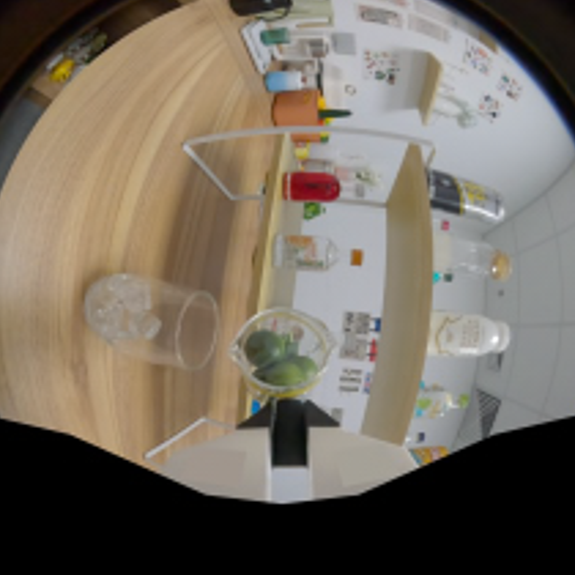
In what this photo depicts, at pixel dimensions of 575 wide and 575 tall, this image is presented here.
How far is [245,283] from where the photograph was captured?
0.624 m

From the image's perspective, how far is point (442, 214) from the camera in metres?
1.748

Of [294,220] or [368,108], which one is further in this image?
[368,108]

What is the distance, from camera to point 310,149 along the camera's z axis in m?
0.704

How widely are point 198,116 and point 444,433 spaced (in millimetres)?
2875

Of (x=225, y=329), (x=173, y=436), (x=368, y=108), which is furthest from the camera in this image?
(x=368, y=108)

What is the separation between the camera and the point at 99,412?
0.180 metres

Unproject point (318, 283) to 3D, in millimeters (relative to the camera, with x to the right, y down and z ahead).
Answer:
(276, -36, 2088)

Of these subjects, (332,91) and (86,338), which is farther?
(332,91)

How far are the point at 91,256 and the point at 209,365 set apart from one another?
34.6 centimetres

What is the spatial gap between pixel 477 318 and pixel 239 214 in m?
0.509

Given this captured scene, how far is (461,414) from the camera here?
5.496 feet

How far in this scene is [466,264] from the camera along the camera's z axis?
219mm

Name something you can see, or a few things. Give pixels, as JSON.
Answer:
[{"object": "ice-filled glass", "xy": [151, 316]}]

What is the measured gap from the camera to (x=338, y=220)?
83.85 inches

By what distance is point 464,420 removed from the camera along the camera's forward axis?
1.636 m

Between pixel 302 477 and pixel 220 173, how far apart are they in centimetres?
262.3

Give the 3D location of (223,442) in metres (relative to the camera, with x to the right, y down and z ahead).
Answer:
(-0.027, 0.066, 0.084)
